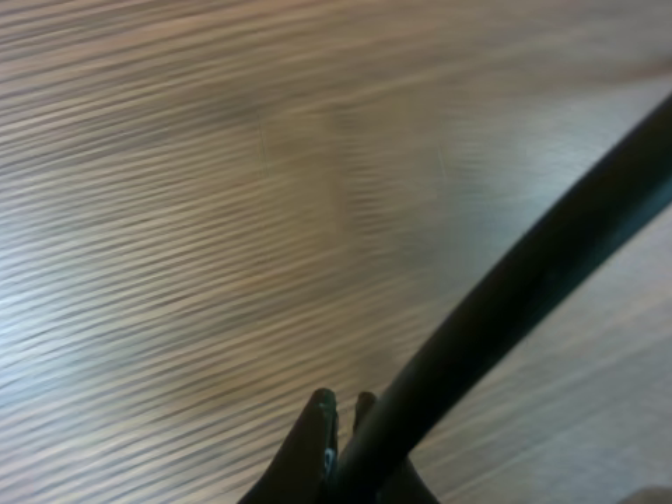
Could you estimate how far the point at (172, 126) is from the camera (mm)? 117 millimeters.
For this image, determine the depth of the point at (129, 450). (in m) 0.113 meters.
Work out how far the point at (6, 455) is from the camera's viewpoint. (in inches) 4.2 inches.
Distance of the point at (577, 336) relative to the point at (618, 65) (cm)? 9.4 centimeters.
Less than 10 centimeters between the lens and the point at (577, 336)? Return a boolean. False
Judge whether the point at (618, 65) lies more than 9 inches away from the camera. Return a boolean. False
